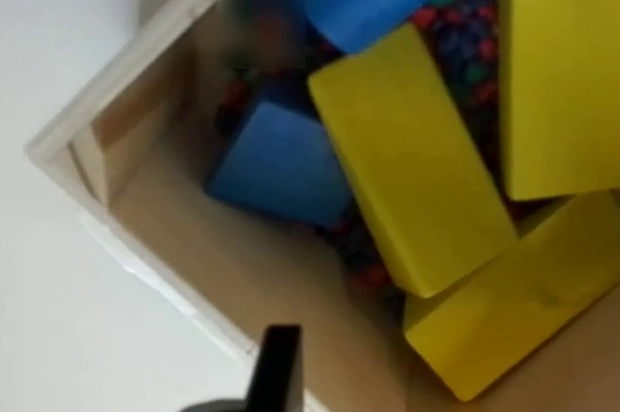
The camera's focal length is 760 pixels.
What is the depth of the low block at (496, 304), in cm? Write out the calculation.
Physical size ≈ 7.1 cm
Opposite edges: (424, 361), (619, 208)
Apparent size = √((619 - 424)² + (361 - 208)²) = 248 px
Distance from the camera = focal length × physical size / apparent size = 760 × 7.1 / 248 = 21.8 cm
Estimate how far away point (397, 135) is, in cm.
19.0
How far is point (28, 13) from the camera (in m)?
0.20
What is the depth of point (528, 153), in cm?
19.8
